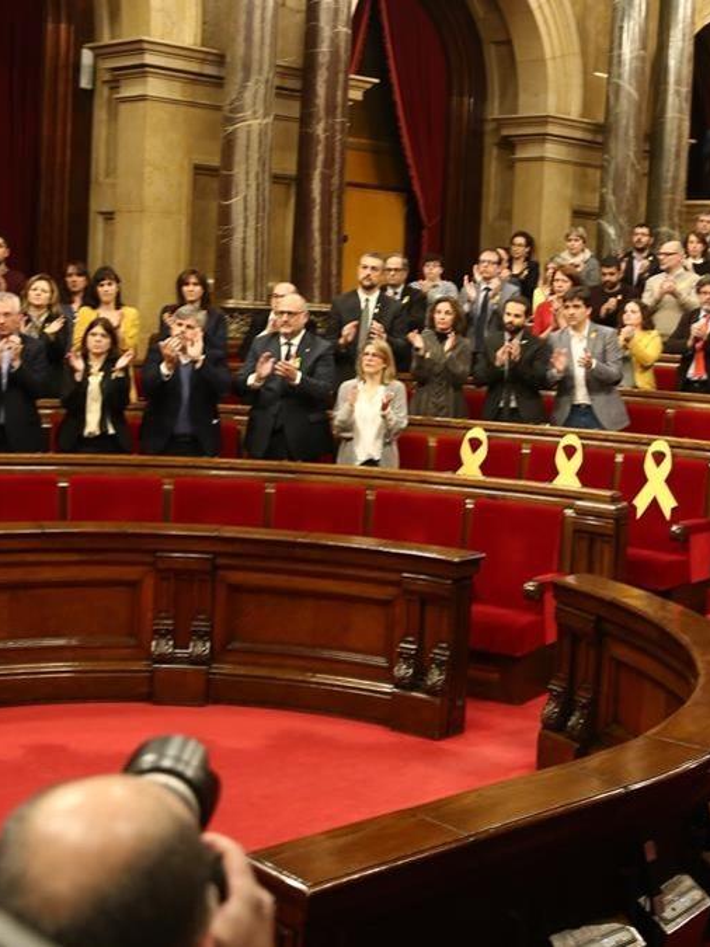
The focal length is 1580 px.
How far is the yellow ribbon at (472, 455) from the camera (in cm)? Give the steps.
Endpoints: (477, 426), (469, 477)
True size ≈ 23.6 cm
Size in the image = √((477 − 469)² + (477 − 426)²) = 52 px
Distance from the camera = focal length × true size ÷ size in the image = 1580 × 23.6 ÷ 52 = 717.1 cm
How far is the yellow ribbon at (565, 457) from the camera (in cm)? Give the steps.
Endpoints: (572, 433), (566, 487)
True size ≈ 23.9 cm
Size in the image = √((572 − 566)² + (487 − 433)²) = 54 px
Distance from the camera = focal length × true size ÷ size in the image = 1580 × 23.9 ÷ 54 = 699.3 cm
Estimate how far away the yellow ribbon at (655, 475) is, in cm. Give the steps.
Endpoints: (661, 439), (640, 517)
True size ≈ 35.6 cm
Size in the image = √((661 − 640)² + (517 − 439)²) = 81 px
Distance from the camera = focal length × true size ÷ size in the image = 1580 × 35.6 ÷ 81 = 694.4 cm
